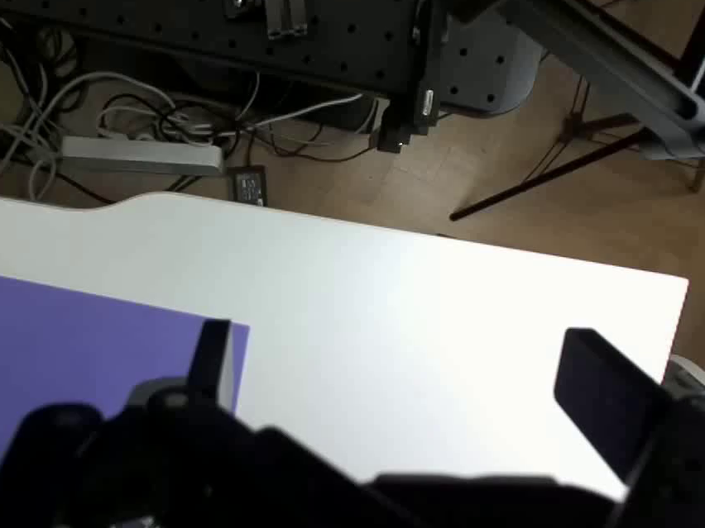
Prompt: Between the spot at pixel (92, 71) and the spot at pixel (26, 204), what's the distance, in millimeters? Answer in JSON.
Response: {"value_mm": 880}

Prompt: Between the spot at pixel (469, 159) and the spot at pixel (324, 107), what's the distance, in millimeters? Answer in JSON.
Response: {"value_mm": 372}

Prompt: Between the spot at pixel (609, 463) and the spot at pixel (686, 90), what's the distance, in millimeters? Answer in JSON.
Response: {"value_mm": 280}

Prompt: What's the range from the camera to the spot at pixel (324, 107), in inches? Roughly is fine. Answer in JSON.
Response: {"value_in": 52}

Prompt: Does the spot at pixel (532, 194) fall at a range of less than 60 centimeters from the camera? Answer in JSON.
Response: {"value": false}

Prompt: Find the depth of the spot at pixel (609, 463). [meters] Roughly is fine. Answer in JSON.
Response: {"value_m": 0.14}

